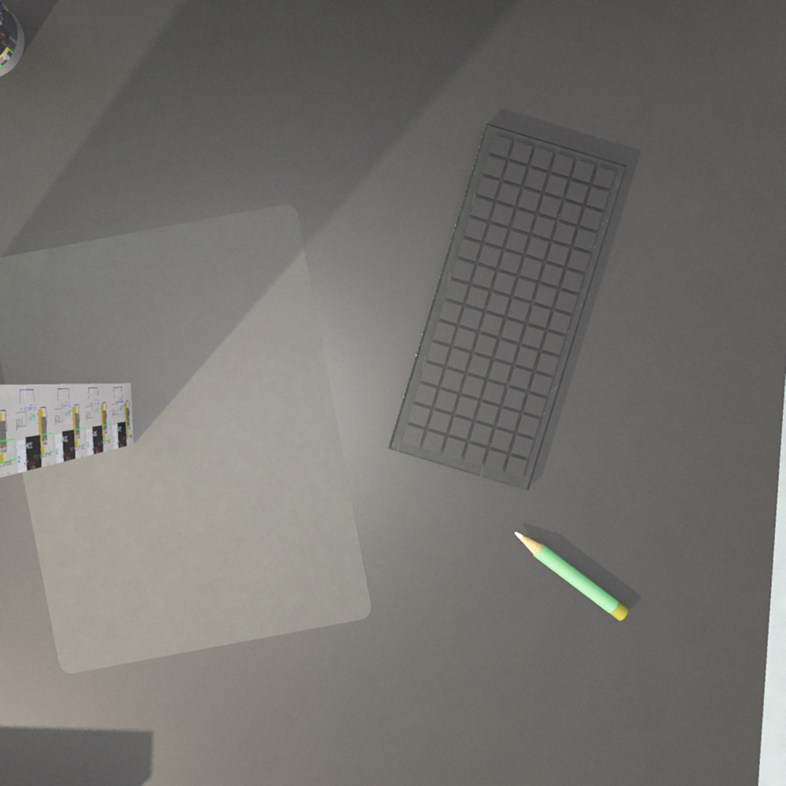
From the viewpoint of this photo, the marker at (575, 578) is 82.0 cm away.
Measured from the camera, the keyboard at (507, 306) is 81.5 cm away.
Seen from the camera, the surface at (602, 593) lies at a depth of 82.1 cm.
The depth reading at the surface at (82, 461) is 83.1 cm.
